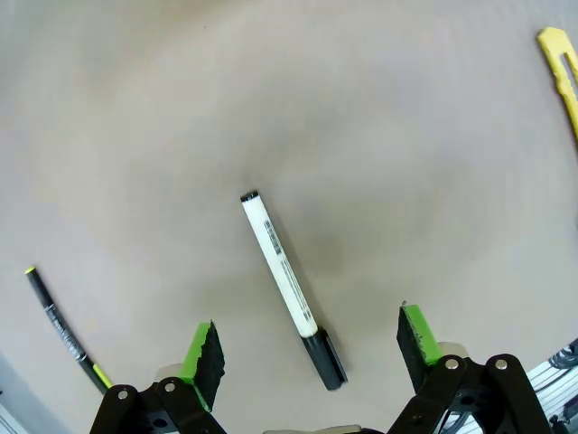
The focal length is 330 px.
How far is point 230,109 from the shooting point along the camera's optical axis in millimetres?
159

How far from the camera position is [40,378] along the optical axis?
0.253 meters

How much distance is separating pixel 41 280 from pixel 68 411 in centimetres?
18.7

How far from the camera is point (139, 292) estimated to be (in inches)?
7.78

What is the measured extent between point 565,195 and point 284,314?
0.195 metres

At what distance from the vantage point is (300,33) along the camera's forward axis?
0.473 feet

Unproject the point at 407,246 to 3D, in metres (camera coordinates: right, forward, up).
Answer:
(0.066, 0.172, -0.014)

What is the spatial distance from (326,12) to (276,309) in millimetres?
167

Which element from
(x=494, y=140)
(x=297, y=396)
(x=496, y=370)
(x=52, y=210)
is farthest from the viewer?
(x=297, y=396)

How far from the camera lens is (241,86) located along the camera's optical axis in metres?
0.155

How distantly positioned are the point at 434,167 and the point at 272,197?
0.087 meters

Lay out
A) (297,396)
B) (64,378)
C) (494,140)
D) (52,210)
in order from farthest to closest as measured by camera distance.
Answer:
(64,378), (297,396), (52,210), (494,140)

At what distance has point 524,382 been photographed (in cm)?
7.1

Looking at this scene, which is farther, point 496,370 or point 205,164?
point 205,164

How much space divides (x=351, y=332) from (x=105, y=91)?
20.8cm

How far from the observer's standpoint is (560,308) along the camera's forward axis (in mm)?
176

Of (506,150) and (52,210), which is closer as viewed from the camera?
(506,150)

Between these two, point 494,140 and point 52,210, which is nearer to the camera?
point 494,140

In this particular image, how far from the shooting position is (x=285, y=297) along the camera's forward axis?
0.596 feet

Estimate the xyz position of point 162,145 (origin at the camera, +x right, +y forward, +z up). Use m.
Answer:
(-0.069, 0.167, 0.041)

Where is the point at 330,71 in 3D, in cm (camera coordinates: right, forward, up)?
(2.1, 14.9, 7.3)

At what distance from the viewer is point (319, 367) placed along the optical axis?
0.626 feet

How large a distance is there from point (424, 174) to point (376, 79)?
0.179 feet
